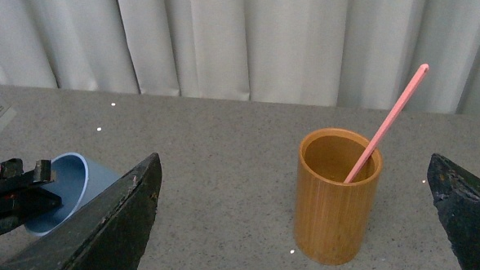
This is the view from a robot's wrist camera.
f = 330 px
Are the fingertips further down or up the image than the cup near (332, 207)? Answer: Up.
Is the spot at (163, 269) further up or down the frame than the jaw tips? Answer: Down.
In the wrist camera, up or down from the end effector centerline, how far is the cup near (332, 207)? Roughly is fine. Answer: Down 18 centimeters.
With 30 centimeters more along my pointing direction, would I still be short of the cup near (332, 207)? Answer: No.
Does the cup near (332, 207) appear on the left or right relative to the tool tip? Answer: Right.
